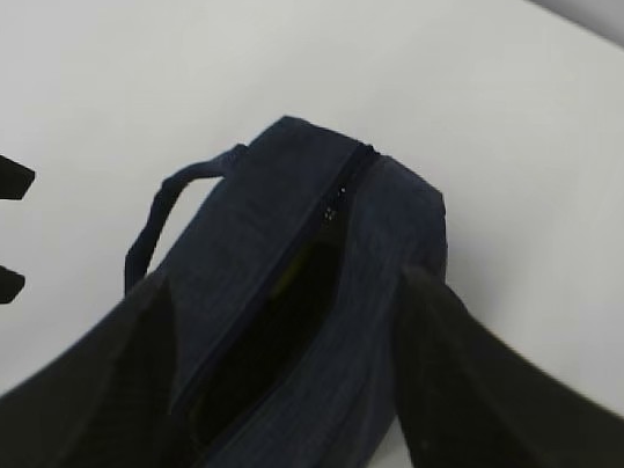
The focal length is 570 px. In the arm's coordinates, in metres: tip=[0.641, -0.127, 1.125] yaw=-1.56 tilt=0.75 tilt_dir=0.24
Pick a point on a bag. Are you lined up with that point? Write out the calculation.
Bag: pixel (168, 378)
Spot straight below the gripper: (364, 347)
Error right in the image ≈ -0.021 m
Error up in the image ≈ -0.013 m
Image right, in the arm's axes = (cos(yaw), sin(yaw)) = (cos(-1.56), sin(-1.56)) = (0.011, -1.000)
Image up, in the arm's axes = (-sin(yaw), cos(yaw)) = (1.000, 0.011)
Move = error right · image right + error up · image up = -0.021 · (0.011, -1.000) + (-0.013) · (1.000, 0.011) = (-0.013, 0.021) m
Target = tip + move = (0.641, -0.127) + (-0.013, 0.021) = (0.628, -0.106) m
Length of the move = √((-0.013)² + 0.021²) = 0.025 m
Lined up (within 0.02 m)? 0.025 ≥ 0.02, so no
